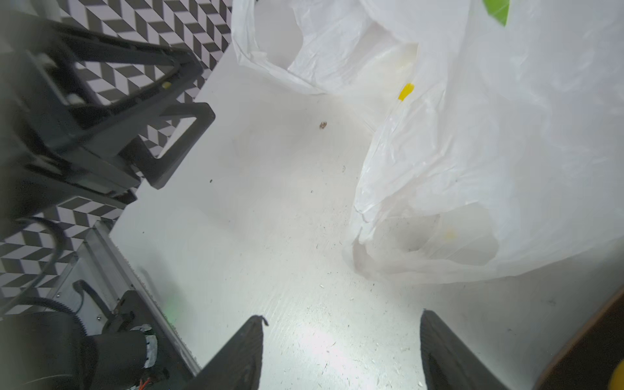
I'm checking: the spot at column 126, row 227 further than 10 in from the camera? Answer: Yes.
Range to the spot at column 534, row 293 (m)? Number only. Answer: 0.166
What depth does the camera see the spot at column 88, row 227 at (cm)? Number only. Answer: 41.2
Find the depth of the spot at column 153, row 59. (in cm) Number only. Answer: 14.2
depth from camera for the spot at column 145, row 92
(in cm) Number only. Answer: 13.5
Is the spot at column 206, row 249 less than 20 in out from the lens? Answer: Yes.
